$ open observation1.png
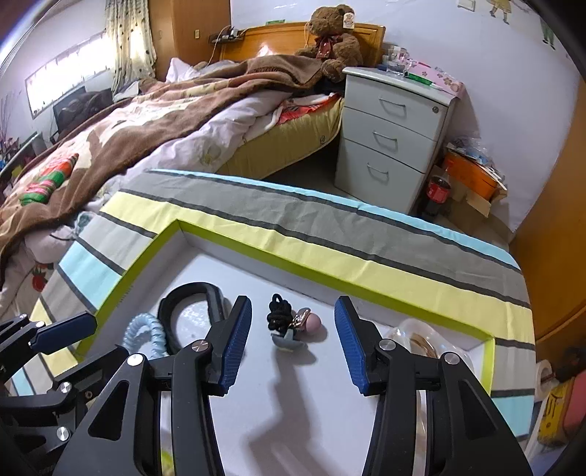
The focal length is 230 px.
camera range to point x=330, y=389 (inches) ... 5
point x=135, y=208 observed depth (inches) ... 9
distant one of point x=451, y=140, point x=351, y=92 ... point x=451, y=140
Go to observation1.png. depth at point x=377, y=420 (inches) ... 2
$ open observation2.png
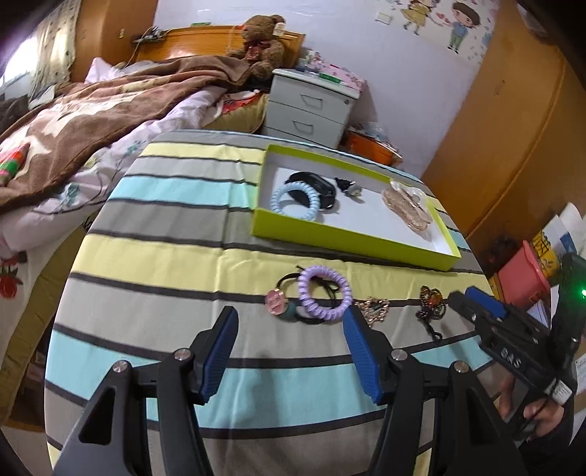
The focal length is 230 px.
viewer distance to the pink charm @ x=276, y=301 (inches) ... 7
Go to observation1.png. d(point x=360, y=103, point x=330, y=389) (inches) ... 35
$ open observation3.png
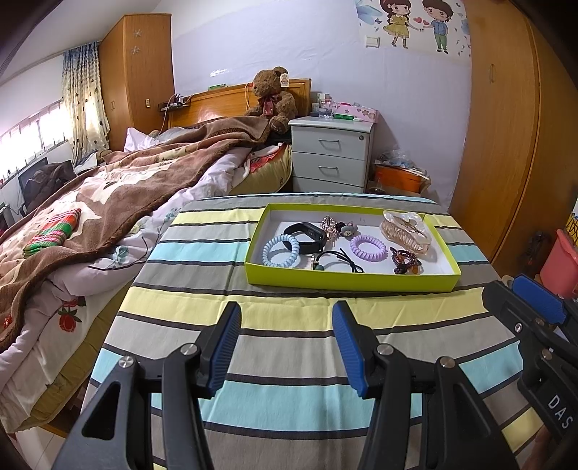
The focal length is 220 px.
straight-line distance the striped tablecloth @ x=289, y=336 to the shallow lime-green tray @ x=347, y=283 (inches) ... 3
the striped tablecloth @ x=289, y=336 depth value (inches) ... 8
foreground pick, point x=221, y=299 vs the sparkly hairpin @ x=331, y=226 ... point x=221, y=299
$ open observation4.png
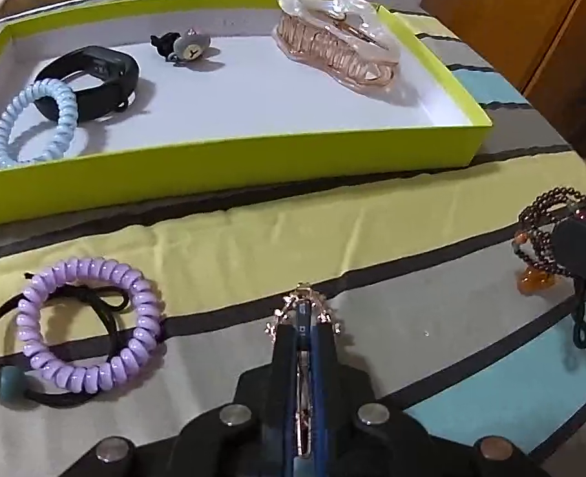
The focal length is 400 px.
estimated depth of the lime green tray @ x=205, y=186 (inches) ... 7
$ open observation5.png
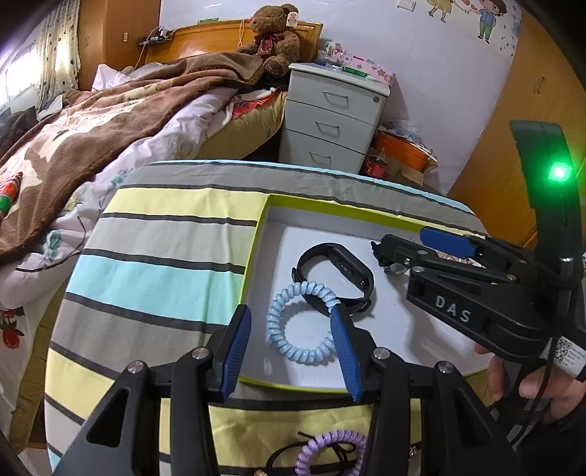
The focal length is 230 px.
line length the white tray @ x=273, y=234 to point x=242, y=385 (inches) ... 5
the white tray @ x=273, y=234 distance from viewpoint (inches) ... 8
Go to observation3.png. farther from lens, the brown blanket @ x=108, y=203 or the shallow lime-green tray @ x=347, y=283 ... brown blanket
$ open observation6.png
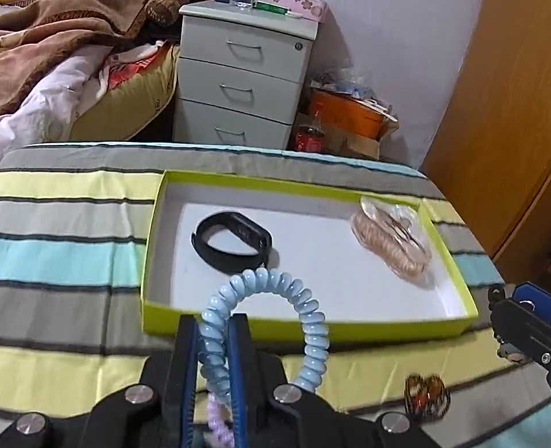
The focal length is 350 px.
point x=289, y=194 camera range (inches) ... 14
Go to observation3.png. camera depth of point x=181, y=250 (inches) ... 13
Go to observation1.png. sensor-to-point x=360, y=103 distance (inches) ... 27
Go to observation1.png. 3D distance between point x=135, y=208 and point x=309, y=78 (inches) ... 35
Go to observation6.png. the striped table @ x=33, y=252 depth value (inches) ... 9
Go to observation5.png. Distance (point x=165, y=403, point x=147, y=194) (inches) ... 9
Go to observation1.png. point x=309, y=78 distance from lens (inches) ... 30
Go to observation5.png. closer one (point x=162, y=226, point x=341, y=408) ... point x=341, y=408
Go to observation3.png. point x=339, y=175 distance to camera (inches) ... 42
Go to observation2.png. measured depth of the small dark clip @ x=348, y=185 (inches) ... 12
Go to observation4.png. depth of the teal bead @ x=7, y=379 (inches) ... 4
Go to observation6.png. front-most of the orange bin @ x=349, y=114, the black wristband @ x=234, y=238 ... black wristband
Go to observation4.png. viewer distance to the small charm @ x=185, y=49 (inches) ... 8
